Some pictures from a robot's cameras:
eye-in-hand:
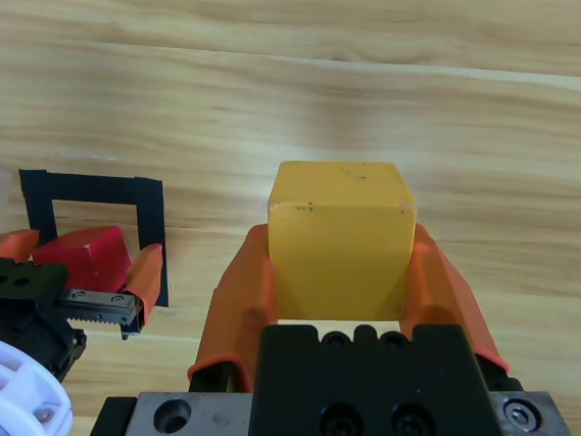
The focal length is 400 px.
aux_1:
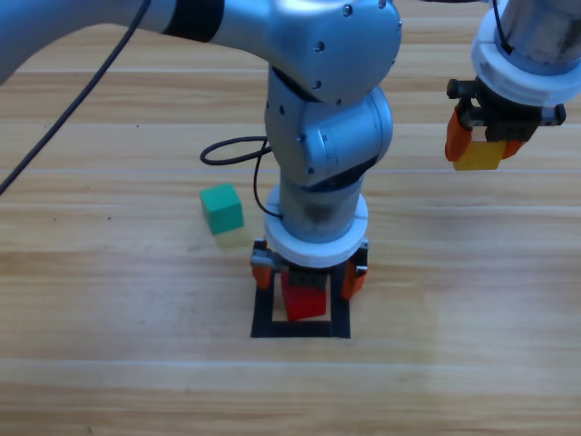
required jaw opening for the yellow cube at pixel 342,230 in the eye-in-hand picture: 4.1 cm.
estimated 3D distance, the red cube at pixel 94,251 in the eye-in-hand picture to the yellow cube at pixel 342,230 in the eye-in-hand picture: 21.5 cm.
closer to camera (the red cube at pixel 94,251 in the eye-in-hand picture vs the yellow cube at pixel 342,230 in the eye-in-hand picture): The yellow cube.
